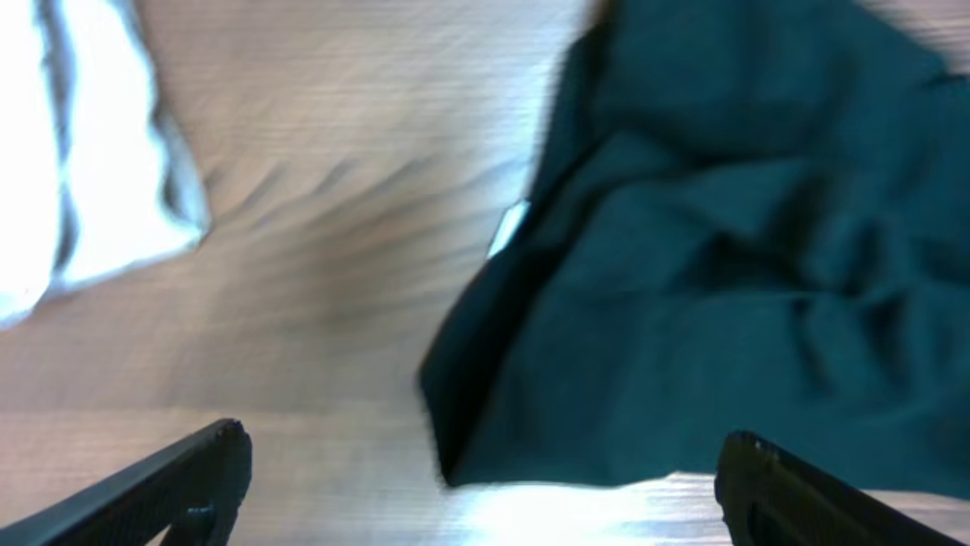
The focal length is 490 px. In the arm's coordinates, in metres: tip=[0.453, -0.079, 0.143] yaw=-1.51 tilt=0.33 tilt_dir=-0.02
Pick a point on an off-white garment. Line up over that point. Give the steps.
Off-white garment: at (102, 197)
Where the gripper would land: (476, 304)
Error right in the picture ≈ -0.160 m
Error up in the picture ≈ 0.050 m
Picture right, in the arm's axes = (cos(yaw), sin(yaw)) = (cos(-1.51), sin(-1.51)) = (0.061, -0.998)
Picture up, in the arm's axes = (-sin(yaw), cos(yaw)) = (0.998, 0.061)
Move = error right × picture right + error up × picture up = -0.160 × (0.061, -0.998) + 0.050 × (0.998, 0.061) = (0.040, 0.163) m
Target = tip + move = (0.453, -0.079) + (0.040, 0.163) = (0.493, 0.084) m
Length of the move = √(0.040² + 0.163²) = 0.168 m
Lined up to begin with (within 0.02 m)? 0.168 ≥ 0.02, so no
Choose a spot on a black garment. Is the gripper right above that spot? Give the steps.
Black garment: at (722, 293)
Where the gripper would land: (476, 304)
Error right in the picture ≈ 0.121 m
Error up in the picture ≈ 0.006 m
Picture right, in the arm's axes = (cos(yaw), sin(yaw)) = (cos(-1.51), sin(-1.51)) = (0.061, -0.998)
Picture up, in the arm's axes = (-sin(yaw), cos(yaw)) = (0.998, 0.061)
Move = error right × picture right + error up × picture up = 0.121 × (0.061, -0.998) + 0.006 × (0.998, 0.061) = (0.013, -0.120) m
Target = tip + move = (0.453, -0.079) + (0.013, -0.120) = (0.466, -0.199) m
Length of the move = √(0.013² + (-0.120)²) = 0.121 m
Lined up (within 0.02 m)? 0.121 ≥ 0.02, so no
